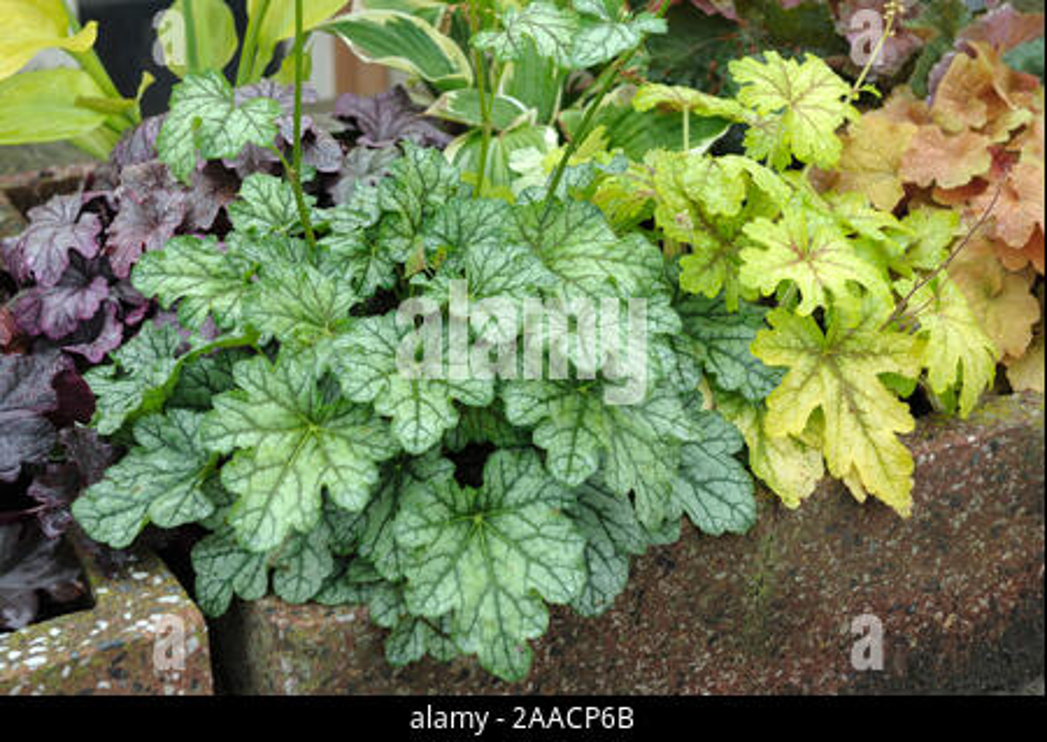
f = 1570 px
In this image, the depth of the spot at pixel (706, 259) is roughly 835 millimetres.
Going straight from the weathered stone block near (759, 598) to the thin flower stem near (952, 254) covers 219 millimetres.
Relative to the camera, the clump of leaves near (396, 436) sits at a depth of 717 millimetres.
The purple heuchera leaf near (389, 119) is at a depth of 1010 millimetres.
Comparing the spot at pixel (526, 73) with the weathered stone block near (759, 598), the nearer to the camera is the weathered stone block near (759, 598).
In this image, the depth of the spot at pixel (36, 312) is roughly 889 millimetres.
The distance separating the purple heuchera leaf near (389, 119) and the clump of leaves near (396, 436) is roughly 351 millimetres.
